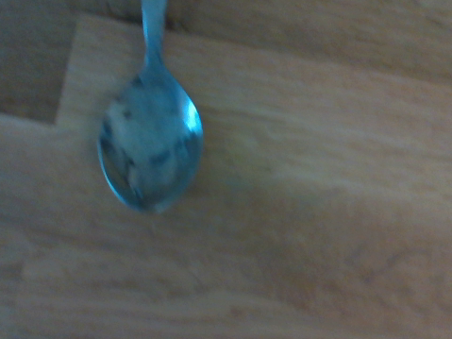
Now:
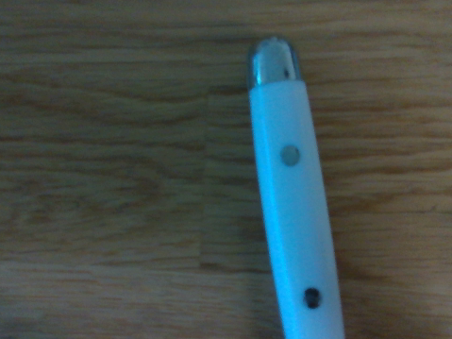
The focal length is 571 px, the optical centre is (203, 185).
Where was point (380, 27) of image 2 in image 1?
out of view
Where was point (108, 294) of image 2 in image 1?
out of view
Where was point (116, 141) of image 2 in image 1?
out of view
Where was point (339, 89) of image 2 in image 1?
out of view
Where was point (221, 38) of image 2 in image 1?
out of view
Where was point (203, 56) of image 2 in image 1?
out of view
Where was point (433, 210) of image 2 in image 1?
out of view
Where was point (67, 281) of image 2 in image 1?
out of view
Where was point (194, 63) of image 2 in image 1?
out of view
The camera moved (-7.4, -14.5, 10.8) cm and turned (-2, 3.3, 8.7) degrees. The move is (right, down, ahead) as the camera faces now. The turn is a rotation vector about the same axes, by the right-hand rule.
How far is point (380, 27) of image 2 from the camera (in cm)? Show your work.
Same point in image 1: out of view, so can't triangulate
Depth ~ 16.6 cm
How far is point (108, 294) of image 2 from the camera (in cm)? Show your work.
Same point in image 1: out of view, so can't triangulate
Depth ~ 15.7 cm
